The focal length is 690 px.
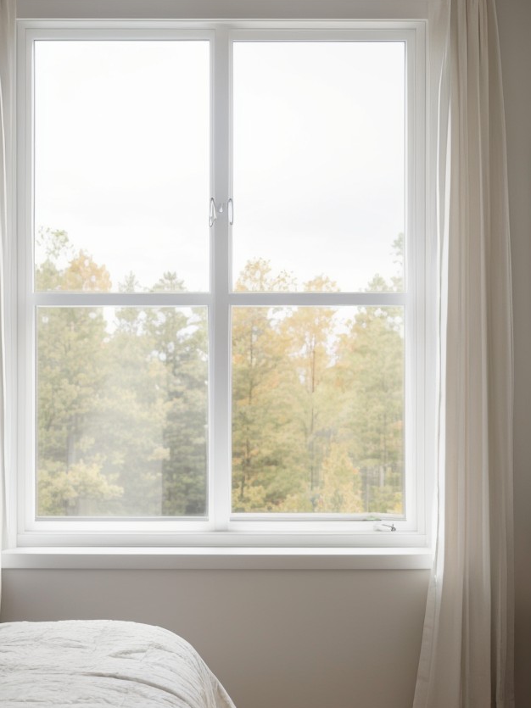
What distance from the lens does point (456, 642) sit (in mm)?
2520

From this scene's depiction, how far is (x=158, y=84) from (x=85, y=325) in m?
1.03

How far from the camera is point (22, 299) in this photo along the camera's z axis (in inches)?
108

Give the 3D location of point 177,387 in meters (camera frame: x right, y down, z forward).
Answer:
(-0.36, 0.13, 2.77)

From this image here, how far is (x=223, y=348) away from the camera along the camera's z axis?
2.76m

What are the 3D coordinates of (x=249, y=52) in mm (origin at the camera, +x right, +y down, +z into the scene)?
(-64, -1232, 2787)

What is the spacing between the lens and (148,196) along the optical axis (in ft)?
9.18

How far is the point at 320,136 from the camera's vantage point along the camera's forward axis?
282cm

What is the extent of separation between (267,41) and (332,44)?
0.27 m

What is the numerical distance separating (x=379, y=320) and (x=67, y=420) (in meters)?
1.33

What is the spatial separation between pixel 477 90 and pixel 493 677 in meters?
2.19

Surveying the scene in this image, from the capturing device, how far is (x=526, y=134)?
2.71 metres

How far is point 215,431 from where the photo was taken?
275 cm

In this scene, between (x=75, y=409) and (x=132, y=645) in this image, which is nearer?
(x=132, y=645)

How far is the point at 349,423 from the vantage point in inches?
111

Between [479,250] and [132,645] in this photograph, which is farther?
[479,250]

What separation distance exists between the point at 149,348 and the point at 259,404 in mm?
498

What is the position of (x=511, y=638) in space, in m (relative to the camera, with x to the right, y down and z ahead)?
(0.91, 1.05, 2.59)

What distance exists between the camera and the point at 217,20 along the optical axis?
8.75 ft

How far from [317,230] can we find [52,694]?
194cm
